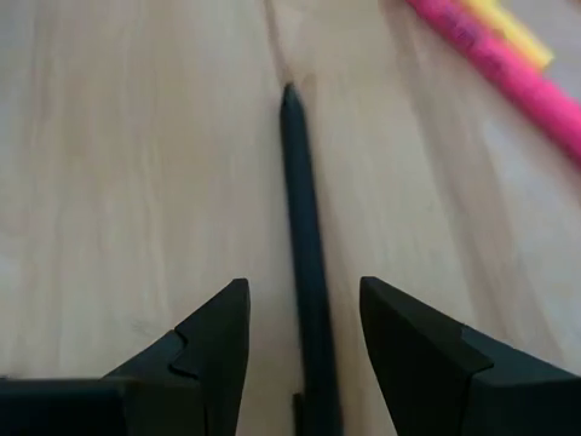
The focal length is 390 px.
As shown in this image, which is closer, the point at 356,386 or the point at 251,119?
the point at 356,386

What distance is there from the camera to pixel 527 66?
5.59 inches

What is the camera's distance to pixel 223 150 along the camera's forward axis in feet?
0.43

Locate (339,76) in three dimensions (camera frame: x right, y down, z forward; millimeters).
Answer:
(17, -50, 142)

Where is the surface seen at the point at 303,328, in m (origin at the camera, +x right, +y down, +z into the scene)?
(0.003, 0.032, 0.114)

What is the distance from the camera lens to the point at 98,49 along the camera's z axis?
140 millimetres

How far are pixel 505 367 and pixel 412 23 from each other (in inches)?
5.21

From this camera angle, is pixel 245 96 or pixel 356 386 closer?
pixel 356 386

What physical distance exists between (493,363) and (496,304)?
0.215 ft

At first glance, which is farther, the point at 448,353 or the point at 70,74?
the point at 70,74

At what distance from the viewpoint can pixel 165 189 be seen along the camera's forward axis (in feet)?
0.41

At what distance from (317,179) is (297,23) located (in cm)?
6.4

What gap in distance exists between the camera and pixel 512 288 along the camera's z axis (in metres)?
0.12

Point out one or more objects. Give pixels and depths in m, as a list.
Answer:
- table (81, 193): 0.122 m

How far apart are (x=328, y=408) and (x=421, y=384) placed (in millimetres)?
42

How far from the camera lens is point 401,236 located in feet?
0.41

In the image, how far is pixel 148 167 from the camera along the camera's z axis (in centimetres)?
12.7

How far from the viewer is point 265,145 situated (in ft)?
0.43
